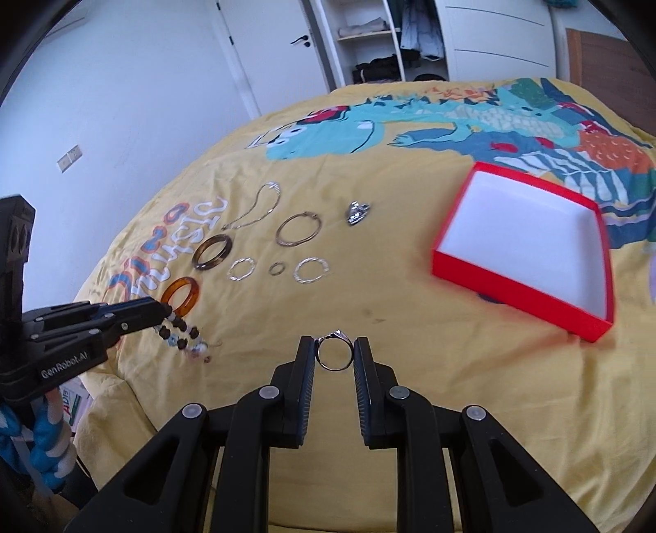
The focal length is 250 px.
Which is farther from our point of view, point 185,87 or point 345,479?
point 185,87

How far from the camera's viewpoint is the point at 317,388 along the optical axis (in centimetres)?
20.3

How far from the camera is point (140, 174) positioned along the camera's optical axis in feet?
3.962

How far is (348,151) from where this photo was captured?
47.9cm

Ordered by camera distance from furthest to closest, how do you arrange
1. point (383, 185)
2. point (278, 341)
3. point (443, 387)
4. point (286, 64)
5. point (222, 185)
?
1. point (286, 64)
2. point (222, 185)
3. point (383, 185)
4. point (278, 341)
5. point (443, 387)

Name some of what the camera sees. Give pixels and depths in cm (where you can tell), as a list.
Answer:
- yellow bedspread (451, 362): 18.8 cm
- silver ring (334, 354)
- white door (267, 49)
- empty red box (523, 282)

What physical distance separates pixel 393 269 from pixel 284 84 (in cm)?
225.0

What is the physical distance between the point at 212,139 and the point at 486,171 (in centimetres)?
216.4

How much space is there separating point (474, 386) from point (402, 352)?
0.229ft

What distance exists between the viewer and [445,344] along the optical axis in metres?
0.199

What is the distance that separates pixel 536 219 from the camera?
0.825ft

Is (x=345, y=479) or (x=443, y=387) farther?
(x=443, y=387)

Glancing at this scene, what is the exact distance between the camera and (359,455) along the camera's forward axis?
0.517ft

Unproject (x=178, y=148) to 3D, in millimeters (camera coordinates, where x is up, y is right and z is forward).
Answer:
(984, -1162, 1449)

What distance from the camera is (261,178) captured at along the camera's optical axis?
50.6cm

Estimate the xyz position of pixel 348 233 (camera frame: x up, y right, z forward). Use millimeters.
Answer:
(60, 19, 323)

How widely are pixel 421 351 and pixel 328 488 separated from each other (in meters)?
0.137

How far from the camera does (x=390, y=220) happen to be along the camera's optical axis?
31.7 cm
